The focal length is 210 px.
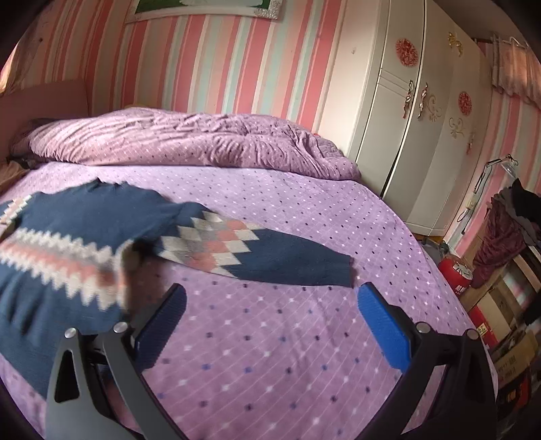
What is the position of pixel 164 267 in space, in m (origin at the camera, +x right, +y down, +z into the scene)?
(-0.187, 0.079, 0.330)

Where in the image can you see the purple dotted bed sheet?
[304,355]

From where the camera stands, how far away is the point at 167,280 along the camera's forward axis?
312 millimetres

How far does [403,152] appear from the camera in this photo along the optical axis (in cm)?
114.1

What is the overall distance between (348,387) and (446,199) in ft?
6.544

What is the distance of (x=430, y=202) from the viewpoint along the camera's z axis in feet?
4.630

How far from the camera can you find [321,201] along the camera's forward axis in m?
0.654

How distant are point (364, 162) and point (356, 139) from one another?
0.163 metres

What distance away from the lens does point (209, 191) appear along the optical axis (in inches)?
23.53

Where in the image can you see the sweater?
[85, 217]

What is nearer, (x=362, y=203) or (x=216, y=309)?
(x=216, y=309)

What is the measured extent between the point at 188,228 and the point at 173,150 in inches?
17.54

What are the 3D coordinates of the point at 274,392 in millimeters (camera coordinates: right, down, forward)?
(5, 204, 191)

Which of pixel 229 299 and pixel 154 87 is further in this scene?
pixel 154 87

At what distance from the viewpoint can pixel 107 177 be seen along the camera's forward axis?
571mm

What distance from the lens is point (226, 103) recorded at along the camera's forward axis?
56.31 inches

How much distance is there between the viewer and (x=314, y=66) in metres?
1.309

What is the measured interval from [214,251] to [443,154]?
1.772 m

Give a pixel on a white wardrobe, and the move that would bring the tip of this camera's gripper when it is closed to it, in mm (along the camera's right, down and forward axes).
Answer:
[423,135], offset (1061, -637, 945)

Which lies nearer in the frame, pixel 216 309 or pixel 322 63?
pixel 216 309
